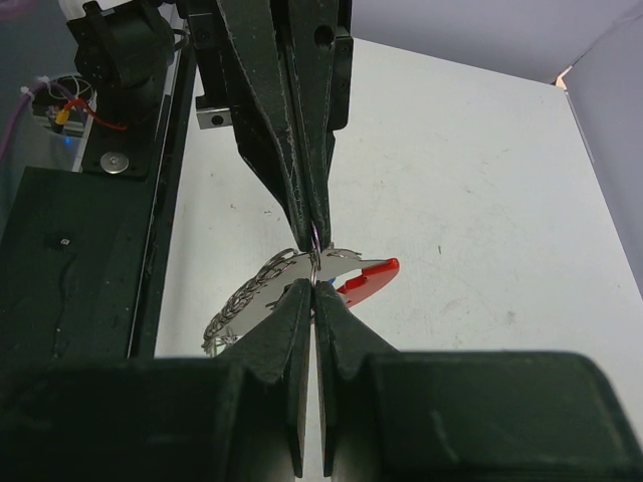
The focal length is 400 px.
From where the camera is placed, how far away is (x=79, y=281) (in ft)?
1.292

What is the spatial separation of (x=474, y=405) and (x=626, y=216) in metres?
0.811

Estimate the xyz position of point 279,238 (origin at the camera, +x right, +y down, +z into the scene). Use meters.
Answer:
(-0.048, -0.001, 0.479)

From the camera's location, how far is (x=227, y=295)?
17.03 inches

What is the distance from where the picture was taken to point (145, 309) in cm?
40.4

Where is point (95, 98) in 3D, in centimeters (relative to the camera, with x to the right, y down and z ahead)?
(-27.5, -17.4, 48.3)

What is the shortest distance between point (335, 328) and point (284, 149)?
84 mm

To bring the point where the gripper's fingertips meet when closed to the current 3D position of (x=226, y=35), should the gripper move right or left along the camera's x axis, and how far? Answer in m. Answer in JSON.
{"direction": "left", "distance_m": 0.035}

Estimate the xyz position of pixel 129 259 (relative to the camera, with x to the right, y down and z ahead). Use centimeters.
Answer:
(-20.2, 2.1, 41.7)

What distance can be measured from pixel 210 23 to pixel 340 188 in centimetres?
38.1

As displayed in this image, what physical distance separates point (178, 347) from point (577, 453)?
16.19 inches

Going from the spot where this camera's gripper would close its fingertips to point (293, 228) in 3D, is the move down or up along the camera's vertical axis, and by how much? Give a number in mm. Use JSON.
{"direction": "up", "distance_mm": 23}

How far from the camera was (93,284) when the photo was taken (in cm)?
39.7

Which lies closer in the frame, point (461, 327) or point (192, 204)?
point (192, 204)

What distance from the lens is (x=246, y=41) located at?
145 mm

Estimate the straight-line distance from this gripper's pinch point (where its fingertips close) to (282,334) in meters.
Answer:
0.058

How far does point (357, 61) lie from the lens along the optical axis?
2.145 ft

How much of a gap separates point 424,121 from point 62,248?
0.532 metres

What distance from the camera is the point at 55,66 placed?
1.602 feet

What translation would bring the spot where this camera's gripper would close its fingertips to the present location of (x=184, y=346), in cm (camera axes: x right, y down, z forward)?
(-13.3, 9.0, 24.9)

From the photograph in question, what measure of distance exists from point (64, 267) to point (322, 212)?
1.155 ft

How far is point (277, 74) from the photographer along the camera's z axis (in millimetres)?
150

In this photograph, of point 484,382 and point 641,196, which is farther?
point 641,196

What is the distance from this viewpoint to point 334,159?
55.3 cm

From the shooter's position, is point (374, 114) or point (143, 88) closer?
point (143, 88)

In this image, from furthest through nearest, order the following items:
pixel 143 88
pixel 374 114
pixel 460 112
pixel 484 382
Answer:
pixel 460 112, pixel 374 114, pixel 143 88, pixel 484 382

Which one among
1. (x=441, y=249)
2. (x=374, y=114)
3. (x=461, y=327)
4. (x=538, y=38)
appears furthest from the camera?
(x=538, y=38)
